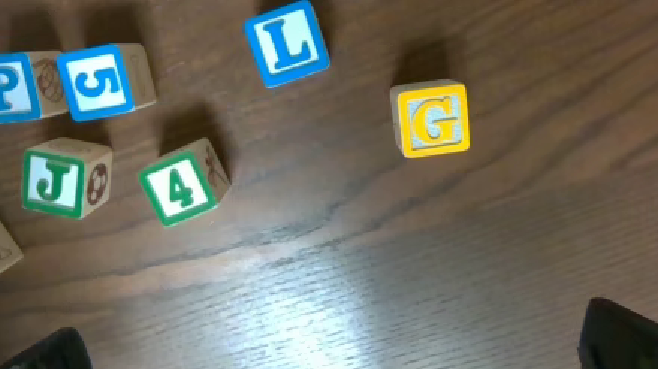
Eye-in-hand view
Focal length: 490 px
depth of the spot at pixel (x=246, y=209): 0.261m.
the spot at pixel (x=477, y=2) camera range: 0.230m.
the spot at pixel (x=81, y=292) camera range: 0.276m.
